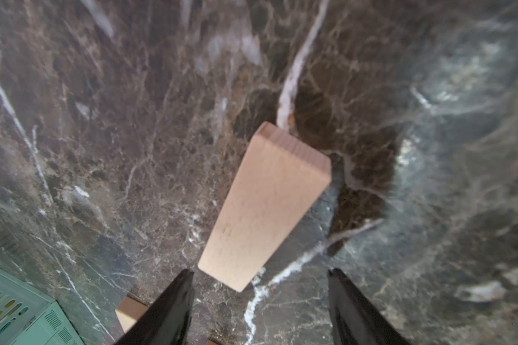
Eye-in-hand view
For a straight-on approach to the loose plank at column 263, row 210, what lateral and vertical repositioning does the gripper need first? Roughly is fine. right by 0 cm, up by 4 cm
